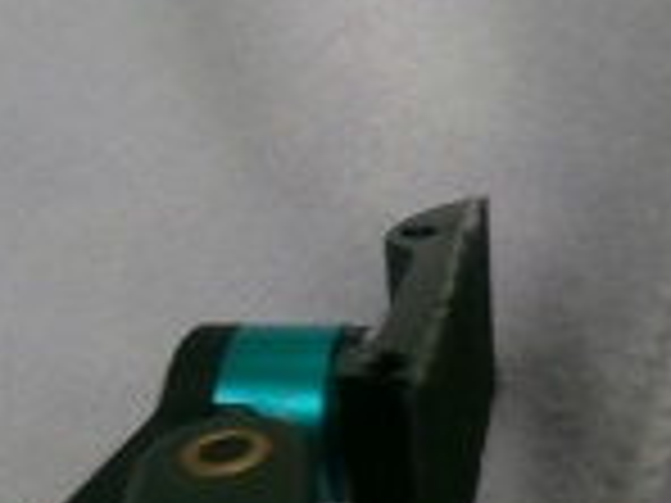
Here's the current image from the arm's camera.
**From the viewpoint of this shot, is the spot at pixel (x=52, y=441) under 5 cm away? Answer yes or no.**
no

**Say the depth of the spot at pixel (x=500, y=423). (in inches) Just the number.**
3.7

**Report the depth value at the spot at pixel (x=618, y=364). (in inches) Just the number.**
3.4

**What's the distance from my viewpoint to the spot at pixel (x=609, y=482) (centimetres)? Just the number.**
8.3

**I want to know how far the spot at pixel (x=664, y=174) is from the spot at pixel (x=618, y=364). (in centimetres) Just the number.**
1.8

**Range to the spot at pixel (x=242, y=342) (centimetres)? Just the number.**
8.8

